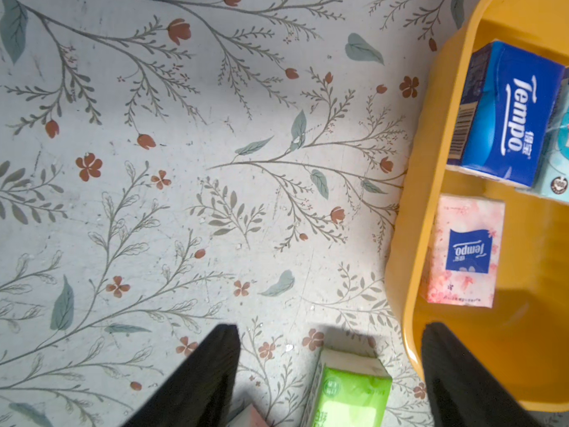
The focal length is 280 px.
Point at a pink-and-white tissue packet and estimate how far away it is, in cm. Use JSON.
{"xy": [460, 268], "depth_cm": 19.7}
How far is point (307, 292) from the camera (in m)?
0.22
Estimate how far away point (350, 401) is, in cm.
19.5
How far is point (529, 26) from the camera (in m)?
0.20
